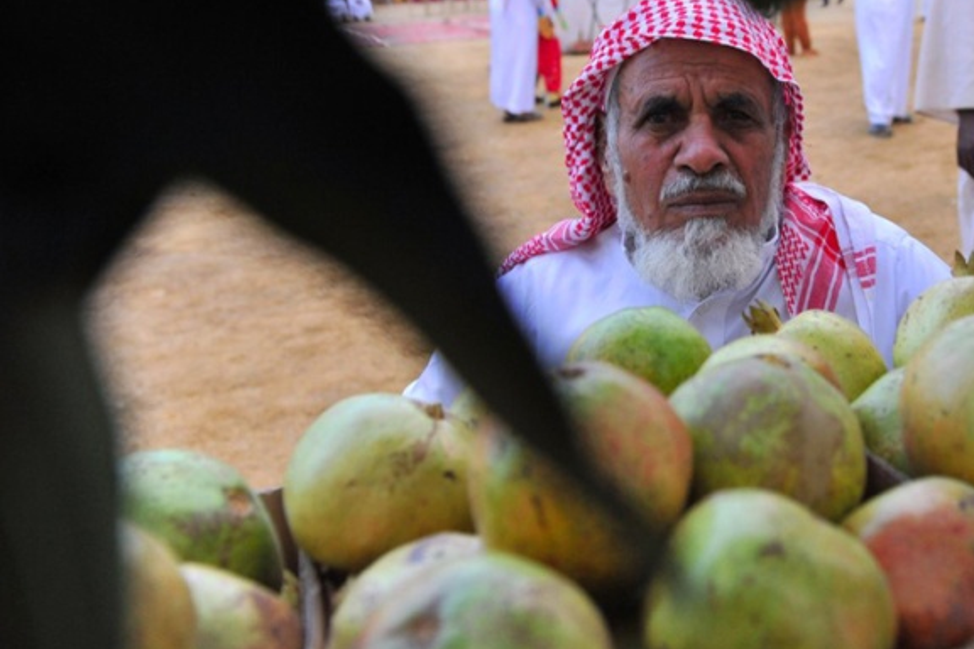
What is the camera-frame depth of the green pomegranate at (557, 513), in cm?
91.4
